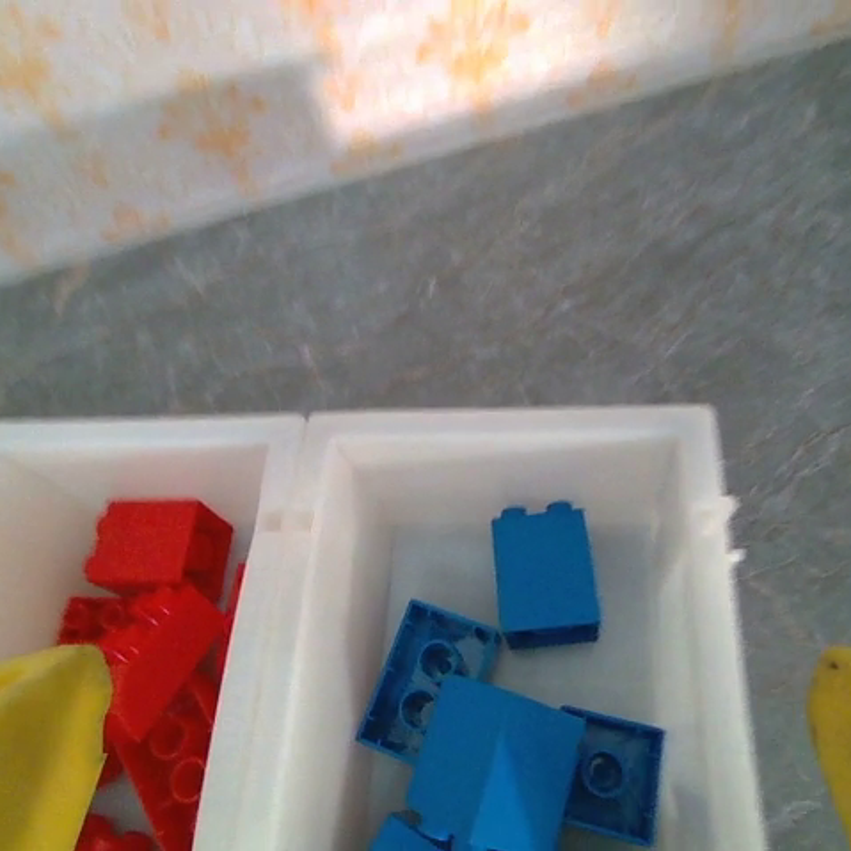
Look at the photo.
If you scatter-plot the objects' pixel coordinates on matplotlib's default y-up axes without inverting them, which of the blue lego located at x=437, y=644 or the blue brick located at x=615, y=789 is plotted lower?
the blue lego

In the horizontal range covered by the red lego located at x=153, y=542 and the blue lego located at x=437, y=644, is the red lego located at x=153, y=542 at the left or right end?
left

If we cropped this photo down to only its right half, would the blue brick located at x=615, y=789 still be in it?
yes

Setting something down next to the blue lego located at x=437, y=644 but not between the blue brick located at x=615, y=789 and the blue lego located at x=437, y=644, which side of the blue lego located at x=437, y=644 should it go, right or left?
left

With columns numbered from the right edge, is the column shift that would bring the red lego located at x=153, y=542 to the centre negative or positive?
negative

